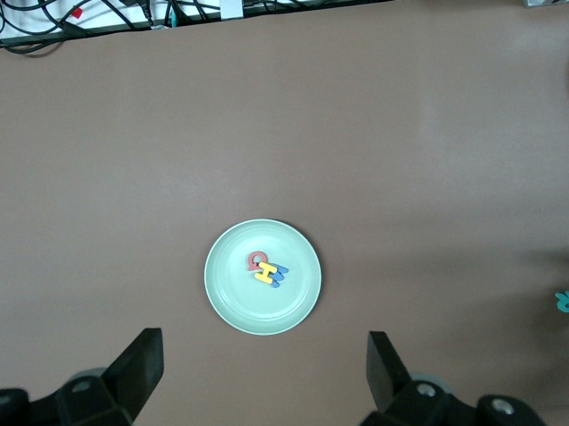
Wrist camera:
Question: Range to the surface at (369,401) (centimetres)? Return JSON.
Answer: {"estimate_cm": 60.7}

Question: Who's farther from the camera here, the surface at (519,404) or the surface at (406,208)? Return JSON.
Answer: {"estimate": "surface at (406,208)"}

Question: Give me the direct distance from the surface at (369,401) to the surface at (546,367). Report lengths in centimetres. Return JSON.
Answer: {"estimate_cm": 30.9}

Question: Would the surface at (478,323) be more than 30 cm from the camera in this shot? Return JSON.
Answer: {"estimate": true}

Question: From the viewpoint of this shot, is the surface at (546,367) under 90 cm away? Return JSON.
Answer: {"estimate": true}

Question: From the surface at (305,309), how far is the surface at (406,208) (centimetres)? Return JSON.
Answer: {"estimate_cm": 24.4}

